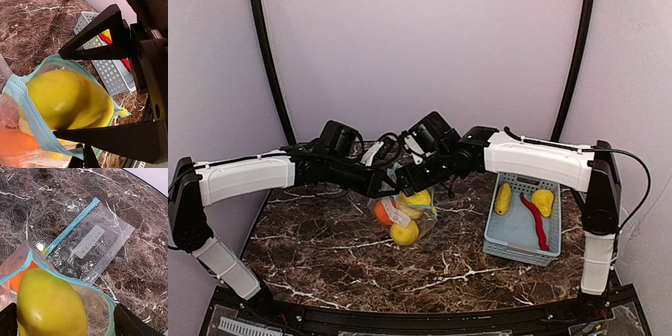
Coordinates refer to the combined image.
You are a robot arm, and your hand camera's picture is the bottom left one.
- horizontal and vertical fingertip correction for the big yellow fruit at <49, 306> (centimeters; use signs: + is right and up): [-1, 2]
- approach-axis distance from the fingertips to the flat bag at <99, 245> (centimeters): 19
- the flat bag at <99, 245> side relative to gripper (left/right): right
